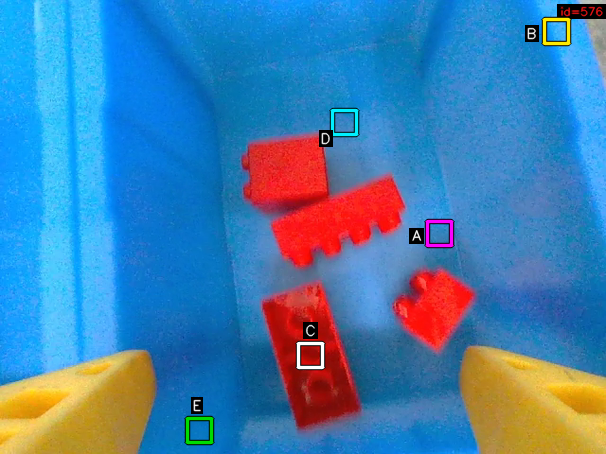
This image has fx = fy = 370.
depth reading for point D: 0.217 m
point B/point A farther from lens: Point A
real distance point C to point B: 0.153 m
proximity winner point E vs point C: Point E
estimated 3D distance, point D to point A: 0.084 m
